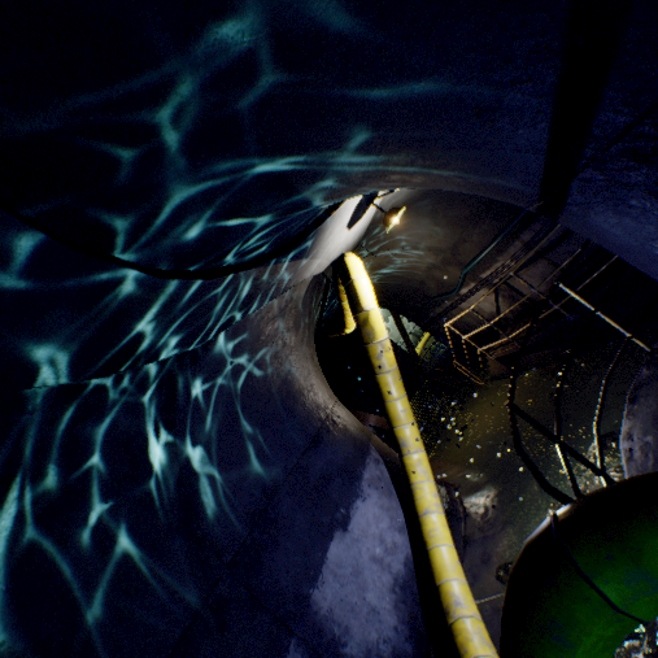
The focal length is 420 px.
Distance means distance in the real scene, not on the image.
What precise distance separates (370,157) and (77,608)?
11.2 feet

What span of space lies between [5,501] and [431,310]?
1203cm

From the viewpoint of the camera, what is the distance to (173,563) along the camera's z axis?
3.60 meters

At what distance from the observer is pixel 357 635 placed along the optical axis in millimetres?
4417

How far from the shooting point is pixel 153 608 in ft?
10.6

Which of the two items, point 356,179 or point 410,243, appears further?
point 410,243

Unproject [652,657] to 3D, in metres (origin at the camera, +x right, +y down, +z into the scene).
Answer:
(2.46, 2.50, 3.04)

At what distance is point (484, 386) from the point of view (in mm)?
11316

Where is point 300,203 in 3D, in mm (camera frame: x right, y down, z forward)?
(-191, -838, 2835)

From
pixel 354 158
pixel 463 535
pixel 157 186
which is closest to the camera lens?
pixel 157 186

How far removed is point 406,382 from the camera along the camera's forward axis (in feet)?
62.4

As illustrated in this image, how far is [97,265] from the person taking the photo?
1951 millimetres

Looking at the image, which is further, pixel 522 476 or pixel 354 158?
pixel 522 476

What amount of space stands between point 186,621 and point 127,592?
0.64 meters

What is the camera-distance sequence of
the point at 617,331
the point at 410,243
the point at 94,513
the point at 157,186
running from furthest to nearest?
1. the point at 410,243
2. the point at 617,331
3. the point at 94,513
4. the point at 157,186

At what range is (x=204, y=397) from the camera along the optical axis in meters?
4.50

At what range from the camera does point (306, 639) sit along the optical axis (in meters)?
4.10

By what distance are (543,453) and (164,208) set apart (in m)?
7.01

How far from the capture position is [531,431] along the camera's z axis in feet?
25.2

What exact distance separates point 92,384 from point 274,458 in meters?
3.10

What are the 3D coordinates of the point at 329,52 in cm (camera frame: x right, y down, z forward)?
(0, -97, 152)

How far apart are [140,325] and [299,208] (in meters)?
1.33

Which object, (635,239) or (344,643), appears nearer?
(635,239)
